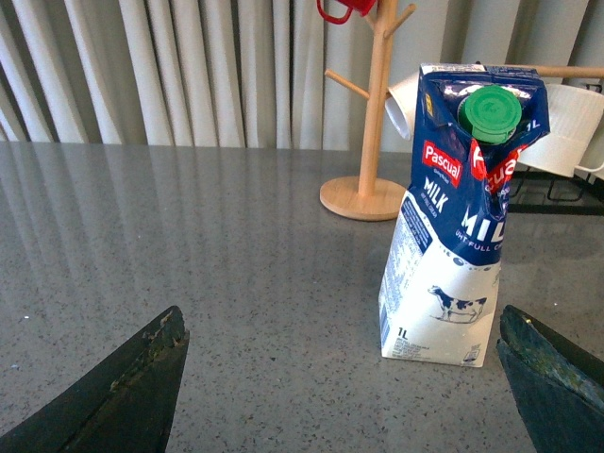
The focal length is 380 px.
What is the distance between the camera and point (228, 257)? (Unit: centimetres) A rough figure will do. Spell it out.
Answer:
Forty centimetres
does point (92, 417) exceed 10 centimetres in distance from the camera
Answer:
No
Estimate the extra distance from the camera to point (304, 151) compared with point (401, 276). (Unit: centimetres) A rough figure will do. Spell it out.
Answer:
Forty-six centimetres
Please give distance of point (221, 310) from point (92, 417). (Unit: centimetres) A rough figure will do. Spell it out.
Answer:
Twenty-seven centimetres
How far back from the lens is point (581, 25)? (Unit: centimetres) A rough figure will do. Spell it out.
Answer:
Sixty-one centimetres
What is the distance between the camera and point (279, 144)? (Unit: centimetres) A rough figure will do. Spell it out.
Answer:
Seventy-four centimetres
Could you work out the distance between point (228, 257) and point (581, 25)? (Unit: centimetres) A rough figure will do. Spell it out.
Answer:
Sixty-eight centimetres
